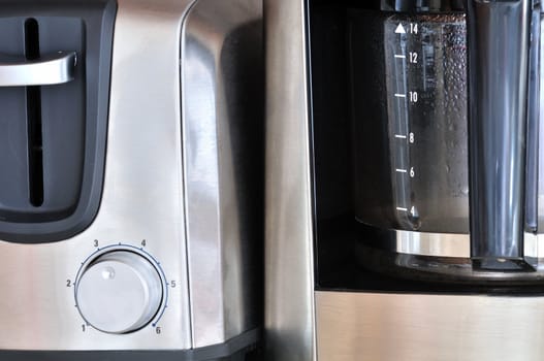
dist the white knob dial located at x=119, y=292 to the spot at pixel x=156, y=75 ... 96 mm
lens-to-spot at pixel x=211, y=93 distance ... 614 mm
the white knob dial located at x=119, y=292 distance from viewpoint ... 599 mm
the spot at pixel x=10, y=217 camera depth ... 622 mm
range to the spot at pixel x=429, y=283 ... 632 mm
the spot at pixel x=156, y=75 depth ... 607 mm
